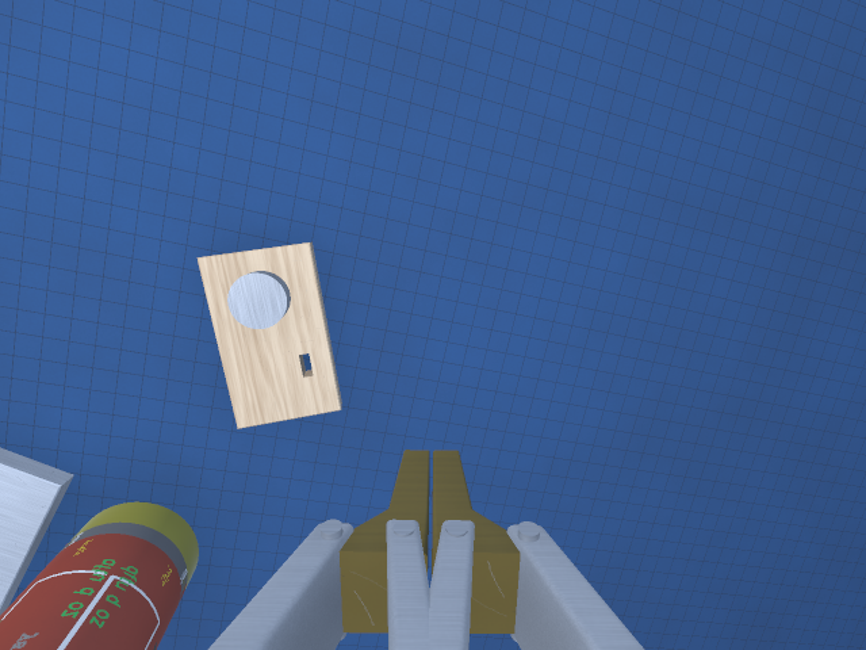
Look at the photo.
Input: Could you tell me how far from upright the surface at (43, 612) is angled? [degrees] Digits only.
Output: 0
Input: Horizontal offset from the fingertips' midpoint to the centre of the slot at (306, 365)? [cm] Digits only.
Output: 4.5
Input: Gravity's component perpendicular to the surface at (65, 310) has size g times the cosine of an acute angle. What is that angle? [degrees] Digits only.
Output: 0
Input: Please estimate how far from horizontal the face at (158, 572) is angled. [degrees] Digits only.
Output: 90
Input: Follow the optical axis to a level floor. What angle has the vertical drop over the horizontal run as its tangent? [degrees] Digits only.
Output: 76
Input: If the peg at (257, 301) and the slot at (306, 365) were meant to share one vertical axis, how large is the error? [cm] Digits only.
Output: 3.2
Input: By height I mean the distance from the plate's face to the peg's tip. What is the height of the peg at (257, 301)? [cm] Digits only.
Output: 1.0
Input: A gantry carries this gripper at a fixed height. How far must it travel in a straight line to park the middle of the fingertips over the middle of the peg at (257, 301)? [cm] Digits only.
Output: 7.3
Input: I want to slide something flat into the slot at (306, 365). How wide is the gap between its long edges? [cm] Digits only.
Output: 0.4
